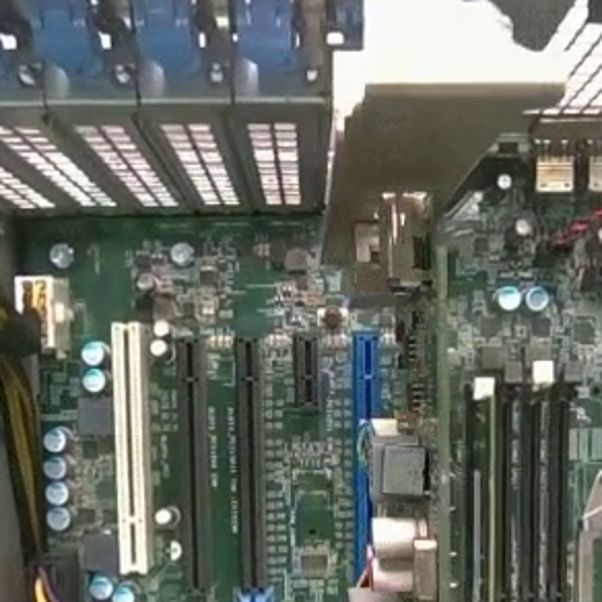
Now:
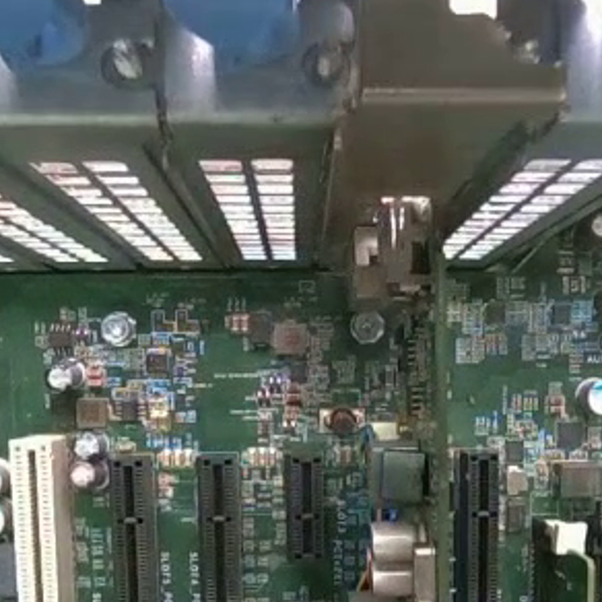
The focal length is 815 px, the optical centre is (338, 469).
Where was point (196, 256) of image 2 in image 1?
[236, 201]
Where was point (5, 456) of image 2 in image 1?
[106, 338]
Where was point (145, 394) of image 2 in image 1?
[199, 298]
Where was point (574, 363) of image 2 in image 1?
[491, 278]
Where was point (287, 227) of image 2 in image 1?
[295, 183]
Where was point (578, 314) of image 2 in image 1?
[493, 244]
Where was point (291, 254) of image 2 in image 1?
[298, 200]
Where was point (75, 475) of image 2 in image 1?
[153, 348]
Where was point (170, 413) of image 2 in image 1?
[215, 311]
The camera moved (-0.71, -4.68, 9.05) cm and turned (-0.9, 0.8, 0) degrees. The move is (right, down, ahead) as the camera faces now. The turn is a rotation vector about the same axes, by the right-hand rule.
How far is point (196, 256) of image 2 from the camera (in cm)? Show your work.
In image 1: (236, 201)
Lens distortion: small
Without the rotation = (236, 201) rotated by (0.9, -0.8, 0) degrees = (224, 186)
Parallax in y = 186 − 256 = -70 px
Pixels from centre = 186 − 469 = -283 px
Depth = (focal length × move down − pixels from centre × move ahead) / parallax = (815 × (-4.68) − (-283) × 9.05) / (-70) = (-3814.2 − (-2561.15)) / (-70) = -1253.05 / (-70) = 17.9 cm
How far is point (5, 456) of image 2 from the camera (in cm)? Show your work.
In image 1: (106, 338)
Lens distortion: small
Without the rotation = (106, 338) rotated by (0.9, -0.8, 0) degrees = (93, 324)
Parallax in y = 324 − 456 = -132 px
Pixels from centre = 324 − 469 = -145 px
Depth = (focal length × move down − pixels from centre × move ahead) / parallax = (815 × (-4.68) − (-145) × 9.05) / (-132) = (-3814.2 − (-1312.25)) / (-132) = -2501.95 / (-132) = 19.0 cm
